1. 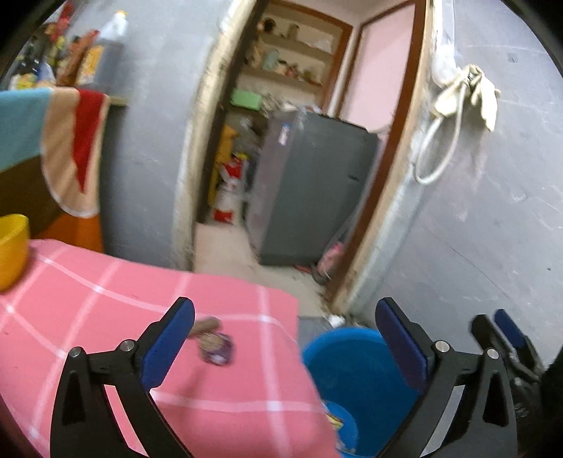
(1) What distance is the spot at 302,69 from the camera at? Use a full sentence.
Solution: The spot at 302,69 appears at a camera distance of 146.2 cm.
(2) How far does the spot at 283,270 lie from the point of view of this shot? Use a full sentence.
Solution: In this image, the depth of the spot at 283,270 is roughly 122.4 cm.
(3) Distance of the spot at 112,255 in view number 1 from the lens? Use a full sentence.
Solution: The spot at 112,255 in view number 1 lies at roughly 58.3 cm from the camera.
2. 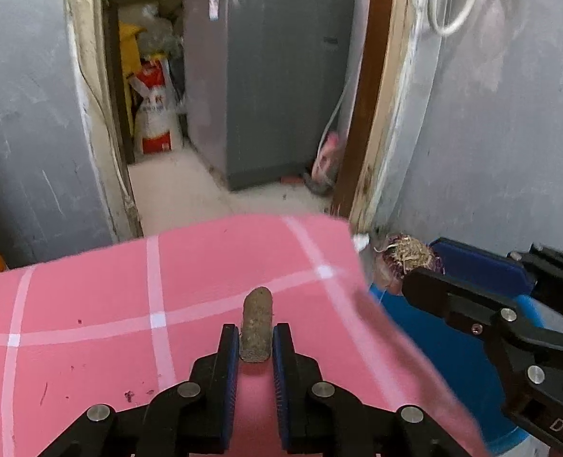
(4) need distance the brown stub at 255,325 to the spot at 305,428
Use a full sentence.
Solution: In the real scene, the brown stub at 255,325 and the spot at 305,428 are separated by 6.2 cm, point to point.
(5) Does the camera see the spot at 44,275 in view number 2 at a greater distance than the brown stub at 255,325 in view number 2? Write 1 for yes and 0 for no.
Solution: 1
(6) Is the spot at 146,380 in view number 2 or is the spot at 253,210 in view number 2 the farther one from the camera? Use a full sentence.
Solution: Between the spot at 146,380 in view number 2 and the spot at 253,210 in view number 2, the greater distance from the camera belongs to the spot at 253,210 in view number 2.
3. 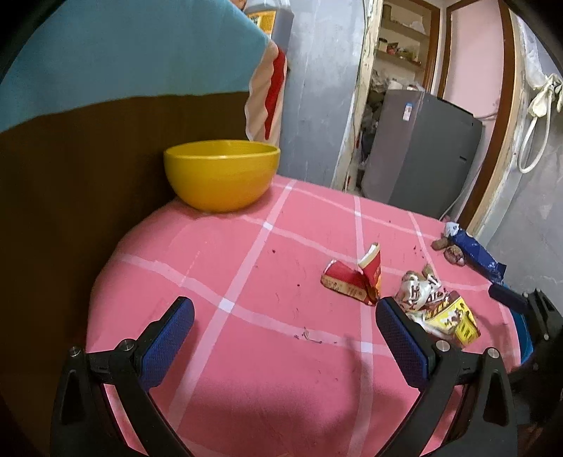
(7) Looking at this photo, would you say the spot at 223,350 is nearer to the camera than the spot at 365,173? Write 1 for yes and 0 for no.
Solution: 1
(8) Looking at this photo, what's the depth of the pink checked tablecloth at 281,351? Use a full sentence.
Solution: The estimated depth of the pink checked tablecloth at 281,351 from the camera is 12.4 cm.
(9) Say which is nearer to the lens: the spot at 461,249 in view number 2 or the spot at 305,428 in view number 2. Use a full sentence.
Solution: Looking at the spot at 461,249 in view number 2 and the spot at 305,428 in view number 2, what sits nearer the lens is the spot at 305,428 in view number 2.
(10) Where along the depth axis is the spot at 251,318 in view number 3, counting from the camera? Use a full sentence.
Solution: From the look of it, the spot at 251,318 in view number 3 is 13.9 cm from the camera.
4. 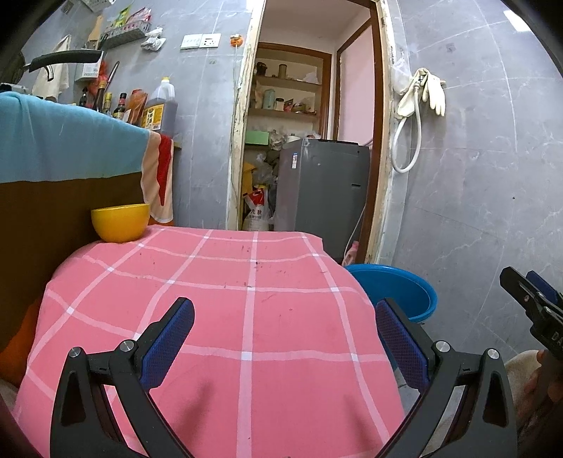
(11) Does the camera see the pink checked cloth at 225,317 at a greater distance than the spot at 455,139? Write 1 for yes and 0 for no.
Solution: 0
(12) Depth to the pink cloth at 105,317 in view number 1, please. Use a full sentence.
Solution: Seen from the camera, the pink cloth at 105,317 in view number 1 lies at a depth of 16.2 cm.
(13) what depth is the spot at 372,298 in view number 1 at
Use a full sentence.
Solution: The camera is separated from the spot at 372,298 in view number 1 by 92.2 cm.
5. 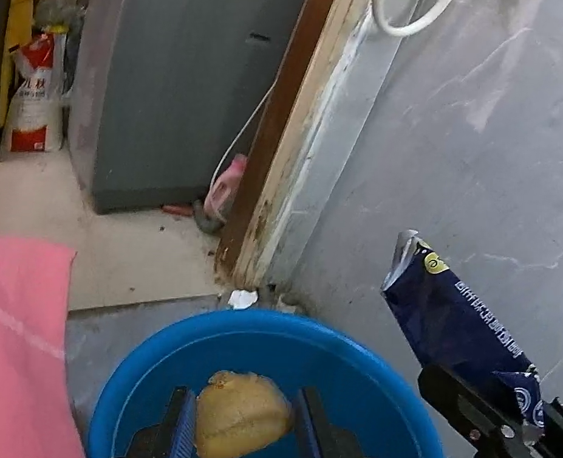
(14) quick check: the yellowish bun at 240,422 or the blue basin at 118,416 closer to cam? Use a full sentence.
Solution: The nearer to the camera, of the yellowish bun at 240,422 and the blue basin at 118,416, is the yellowish bun.
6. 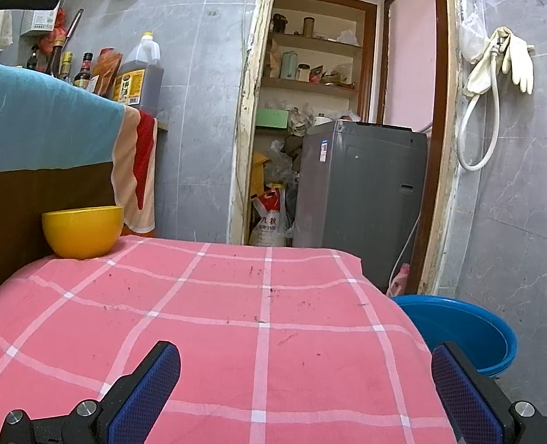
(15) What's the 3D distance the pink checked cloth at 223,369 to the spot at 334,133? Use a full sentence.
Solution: The segment joining the pink checked cloth at 223,369 and the spot at 334,133 has a length of 115.9 cm.
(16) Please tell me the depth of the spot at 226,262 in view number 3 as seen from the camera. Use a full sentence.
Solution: The z-distance from the camera to the spot at 226,262 in view number 3 is 17.1 cm.
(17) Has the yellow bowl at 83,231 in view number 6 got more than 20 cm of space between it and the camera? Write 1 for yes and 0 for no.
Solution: 1
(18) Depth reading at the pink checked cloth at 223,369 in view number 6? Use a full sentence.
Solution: Along the camera's viewing axis, the pink checked cloth at 223,369 in view number 6 is 19.2 cm out.
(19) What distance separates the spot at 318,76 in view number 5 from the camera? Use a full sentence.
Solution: The distance between the lens and the spot at 318,76 in view number 5 is 70.5 cm.
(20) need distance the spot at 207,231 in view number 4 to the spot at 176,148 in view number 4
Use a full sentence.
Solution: As the crow flies, the spot at 207,231 in view number 4 to the spot at 176,148 in view number 4 is 48.7 cm.
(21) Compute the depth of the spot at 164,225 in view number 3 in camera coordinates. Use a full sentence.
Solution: The camera is separated from the spot at 164,225 in view number 3 by 18.8 cm.
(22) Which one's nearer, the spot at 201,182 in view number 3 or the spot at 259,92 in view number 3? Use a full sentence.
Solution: The nearer to the camera, of the spot at 201,182 in view number 3 and the spot at 259,92 in view number 3, is the spot at 201,182 in view number 3.
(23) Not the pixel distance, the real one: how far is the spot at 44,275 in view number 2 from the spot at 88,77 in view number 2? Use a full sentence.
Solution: The distance of the spot at 44,275 in view number 2 from the spot at 88,77 in view number 2 is about 40.6 cm.
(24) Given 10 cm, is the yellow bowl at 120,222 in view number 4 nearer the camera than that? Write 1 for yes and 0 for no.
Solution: 0
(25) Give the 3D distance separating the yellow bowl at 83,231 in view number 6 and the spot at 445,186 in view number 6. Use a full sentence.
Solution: The distance from the yellow bowl at 83,231 in view number 6 to the spot at 445,186 in view number 6 is 104.4 cm.
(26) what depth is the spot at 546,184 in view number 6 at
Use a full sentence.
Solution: From the lens, the spot at 546,184 in view number 6 is about 57.8 cm away.
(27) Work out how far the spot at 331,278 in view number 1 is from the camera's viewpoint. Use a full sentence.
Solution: Looking through the camera, the spot at 331,278 in view number 1 is about 104.2 cm away.
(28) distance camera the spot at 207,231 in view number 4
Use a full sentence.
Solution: Measured from the camera, the spot at 207,231 in view number 4 is 48.0 cm away.
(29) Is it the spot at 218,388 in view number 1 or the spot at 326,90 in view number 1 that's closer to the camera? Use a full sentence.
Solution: Of the spot at 218,388 in view number 1 and the spot at 326,90 in view number 1, the camera is closer to the spot at 218,388 in view number 1.
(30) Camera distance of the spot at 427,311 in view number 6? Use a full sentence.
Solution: Looking through the camera, the spot at 427,311 in view number 6 is about 51.8 cm away.
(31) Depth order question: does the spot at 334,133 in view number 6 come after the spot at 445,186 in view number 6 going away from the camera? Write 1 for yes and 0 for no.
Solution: 1
